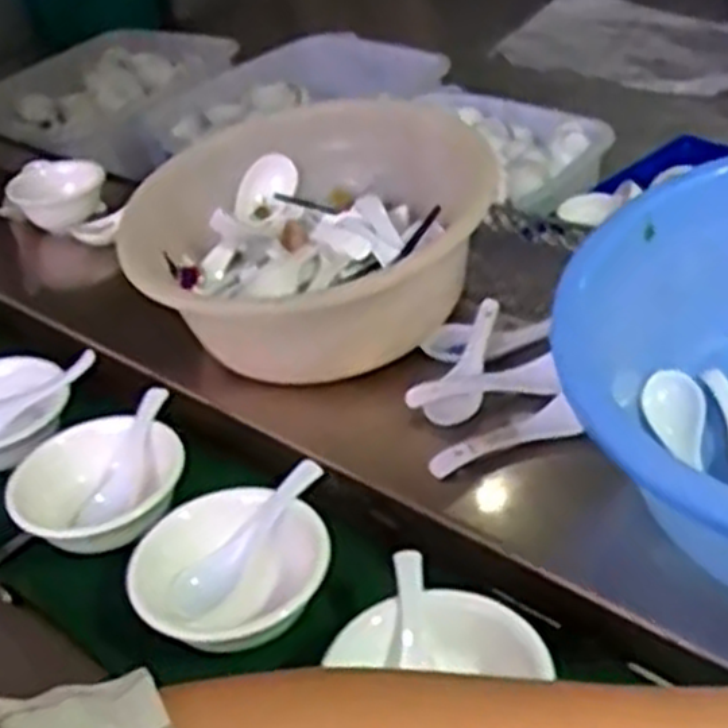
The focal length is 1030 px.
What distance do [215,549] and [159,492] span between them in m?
0.058

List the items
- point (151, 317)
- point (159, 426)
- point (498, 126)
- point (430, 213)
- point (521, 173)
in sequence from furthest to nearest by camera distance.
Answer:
1. point (498, 126)
2. point (521, 173)
3. point (151, 317)
4. point (430, 213)
5. point (159, 426)

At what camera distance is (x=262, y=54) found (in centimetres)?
278.2

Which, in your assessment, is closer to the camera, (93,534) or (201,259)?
(93,534)

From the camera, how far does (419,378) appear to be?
28.07 inches

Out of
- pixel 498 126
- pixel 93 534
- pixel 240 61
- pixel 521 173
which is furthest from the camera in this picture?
pixel 240 61

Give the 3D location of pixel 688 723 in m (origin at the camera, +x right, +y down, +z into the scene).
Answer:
(0.091, 0.101, 0.291)

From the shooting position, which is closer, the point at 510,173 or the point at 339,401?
the point at 339,401

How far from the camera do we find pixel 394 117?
822 mm

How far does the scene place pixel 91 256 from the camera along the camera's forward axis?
966 mm

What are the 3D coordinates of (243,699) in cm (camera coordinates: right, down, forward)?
(-3.4, 9.4, 29.0)

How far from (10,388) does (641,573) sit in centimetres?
48.1

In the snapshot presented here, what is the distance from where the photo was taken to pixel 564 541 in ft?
2.038

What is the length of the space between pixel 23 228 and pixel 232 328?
0.429 metres

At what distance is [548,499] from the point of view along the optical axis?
0.627m

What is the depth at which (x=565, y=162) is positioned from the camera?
2.091 metres

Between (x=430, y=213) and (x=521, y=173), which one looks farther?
(x=521, y=173)

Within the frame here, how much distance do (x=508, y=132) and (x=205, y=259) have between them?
1592 millimetres

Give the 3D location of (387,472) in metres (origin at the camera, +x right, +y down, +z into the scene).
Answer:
(0.016, 0.072, 0.686)

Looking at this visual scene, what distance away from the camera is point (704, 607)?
572 mm

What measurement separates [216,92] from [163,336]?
2045mm

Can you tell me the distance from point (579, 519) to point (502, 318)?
181 mm

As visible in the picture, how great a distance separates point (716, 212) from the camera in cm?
62.5
